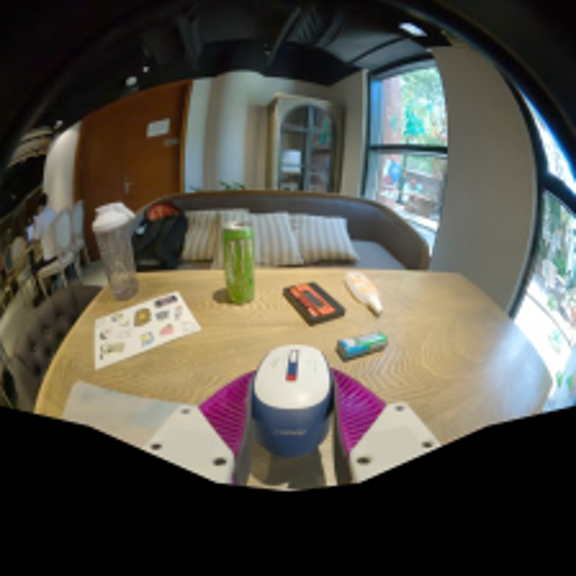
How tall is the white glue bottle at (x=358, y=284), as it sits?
2.3 cm
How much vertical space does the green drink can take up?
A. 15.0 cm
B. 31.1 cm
A.
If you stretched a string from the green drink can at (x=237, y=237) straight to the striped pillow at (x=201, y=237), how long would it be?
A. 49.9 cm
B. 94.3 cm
B.
